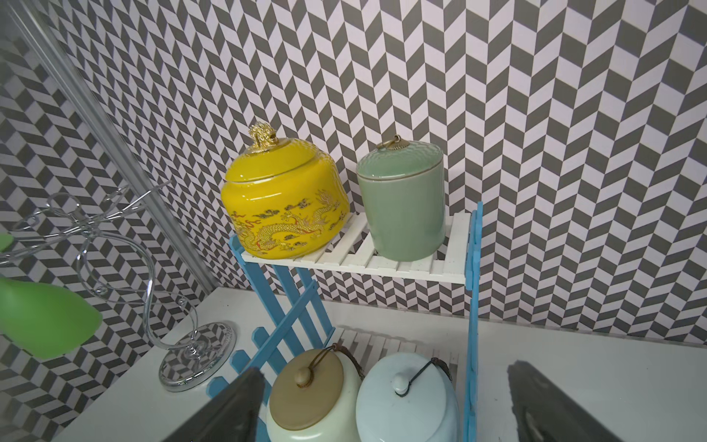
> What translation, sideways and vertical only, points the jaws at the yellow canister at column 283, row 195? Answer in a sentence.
Jog 0.088 metres left and 0.012 metres up.
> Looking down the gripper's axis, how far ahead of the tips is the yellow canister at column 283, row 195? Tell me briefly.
Something like 0.159 metres.
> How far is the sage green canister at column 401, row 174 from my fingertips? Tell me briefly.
0.136 metres from the fingertips.
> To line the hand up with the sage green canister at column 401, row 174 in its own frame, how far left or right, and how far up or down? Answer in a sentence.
It's 0.019 metres right and 0.039 metres up.
